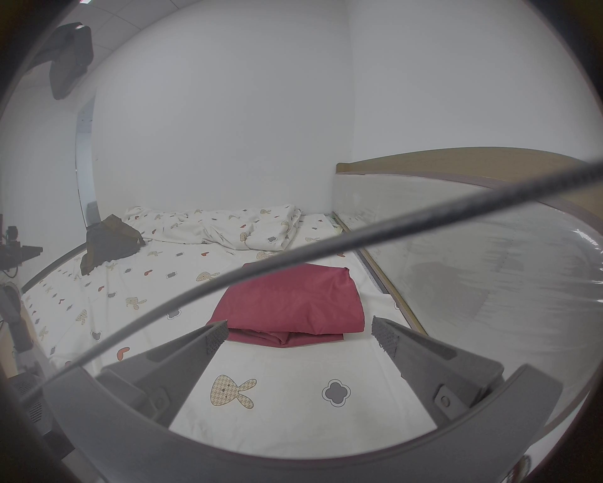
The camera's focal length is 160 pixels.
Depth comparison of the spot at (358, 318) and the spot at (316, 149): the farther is the spot at (316, 149).
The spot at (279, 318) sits 0.312 metres from the camera.
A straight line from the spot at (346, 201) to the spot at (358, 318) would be 0.759 metres long.
